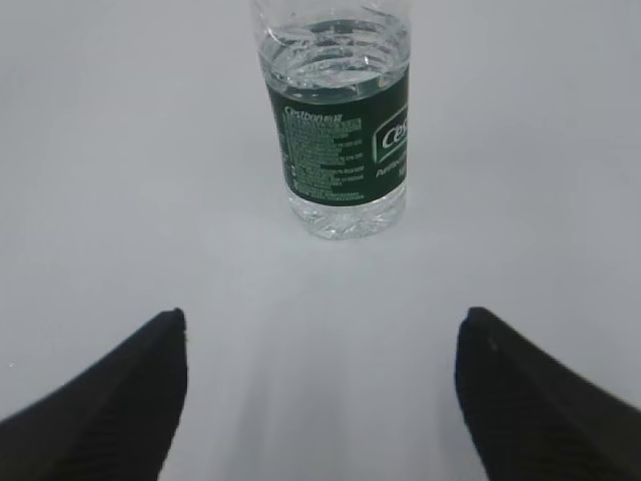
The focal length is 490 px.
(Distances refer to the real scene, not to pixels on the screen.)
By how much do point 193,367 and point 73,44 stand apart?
32.4 cm

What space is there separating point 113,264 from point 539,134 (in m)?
0.23

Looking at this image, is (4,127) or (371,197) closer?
(371,197)

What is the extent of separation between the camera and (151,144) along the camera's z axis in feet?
1.00

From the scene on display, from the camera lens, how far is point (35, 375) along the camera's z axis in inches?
8.14

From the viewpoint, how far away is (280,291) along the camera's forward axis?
0.732 ft

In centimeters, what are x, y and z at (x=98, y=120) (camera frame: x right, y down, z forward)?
(-14.8, -6.8, 32.8)

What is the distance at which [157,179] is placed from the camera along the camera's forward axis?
0.927ft

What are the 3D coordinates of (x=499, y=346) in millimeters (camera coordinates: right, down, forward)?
(33, 23, 93)

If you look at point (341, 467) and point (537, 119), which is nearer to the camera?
point (341, 467)

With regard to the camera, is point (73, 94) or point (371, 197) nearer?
point (371, 197)

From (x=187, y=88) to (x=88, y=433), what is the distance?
12.06 inches

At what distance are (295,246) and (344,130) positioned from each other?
7.2 centimetres

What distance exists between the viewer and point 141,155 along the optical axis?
299 mm

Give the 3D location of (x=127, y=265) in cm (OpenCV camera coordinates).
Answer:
(-9.6, 2.1, 24.3)

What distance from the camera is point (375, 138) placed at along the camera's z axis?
0.20 m

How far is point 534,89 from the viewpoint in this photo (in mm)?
301

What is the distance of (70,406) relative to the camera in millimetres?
74

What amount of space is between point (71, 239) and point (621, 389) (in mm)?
256

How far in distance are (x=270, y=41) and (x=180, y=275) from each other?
4.59 inches

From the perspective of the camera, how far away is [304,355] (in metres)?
0.20
